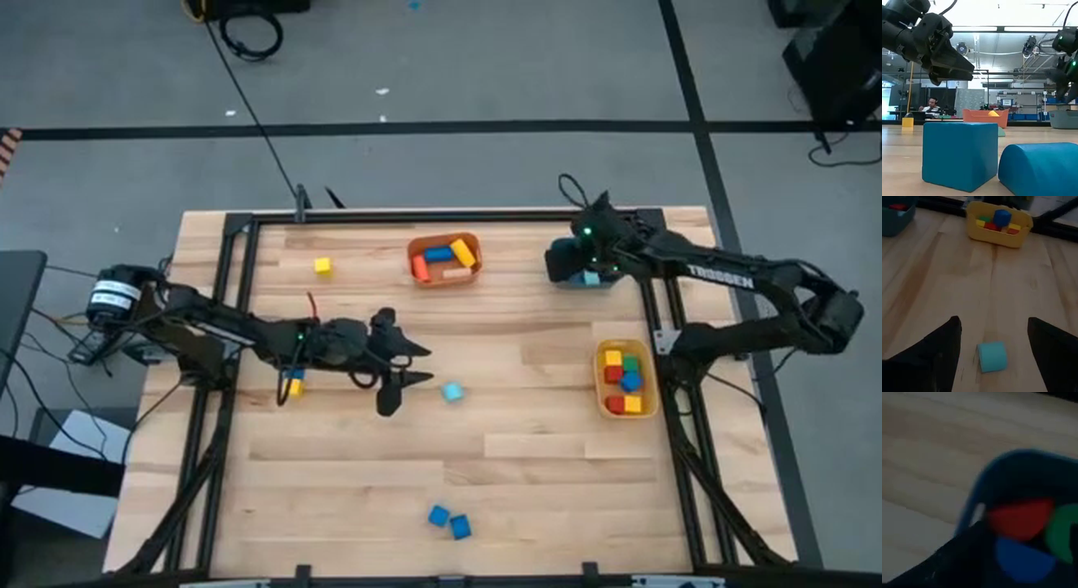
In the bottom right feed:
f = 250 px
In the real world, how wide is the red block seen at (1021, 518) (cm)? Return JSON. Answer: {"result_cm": 2.6}
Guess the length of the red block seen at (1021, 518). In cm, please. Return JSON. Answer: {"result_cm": 3.9}
